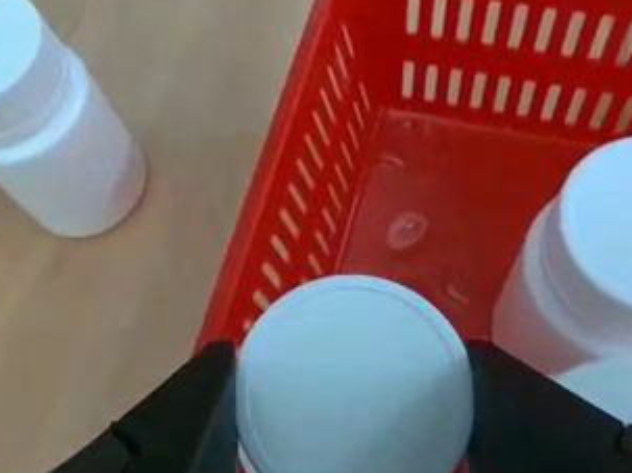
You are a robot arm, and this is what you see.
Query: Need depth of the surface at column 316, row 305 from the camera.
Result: The surface at column 316, row 305 sits about 10.1 cm away.
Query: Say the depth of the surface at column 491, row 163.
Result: It's about 21.1 cm away.
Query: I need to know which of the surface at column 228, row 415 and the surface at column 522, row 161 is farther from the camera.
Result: The surface at column 522, row 161 is deeper.
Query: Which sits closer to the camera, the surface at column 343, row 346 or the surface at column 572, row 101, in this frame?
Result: The nearer one is the surface at column 343, row 346.
